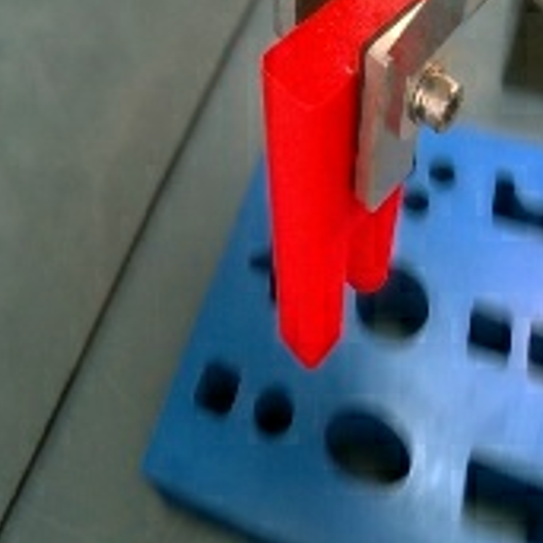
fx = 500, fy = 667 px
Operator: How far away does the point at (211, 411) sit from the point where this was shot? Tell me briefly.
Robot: Maybe 294 millimeters.
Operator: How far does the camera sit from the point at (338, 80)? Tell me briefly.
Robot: The depth is 114 millimeters.
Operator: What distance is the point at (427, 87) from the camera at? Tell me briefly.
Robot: Somewhere near 108 millimeters.
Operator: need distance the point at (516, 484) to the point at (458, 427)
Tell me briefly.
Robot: ~36 millimeters
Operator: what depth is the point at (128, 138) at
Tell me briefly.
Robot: It's roughly 389 millimeters from the lens.
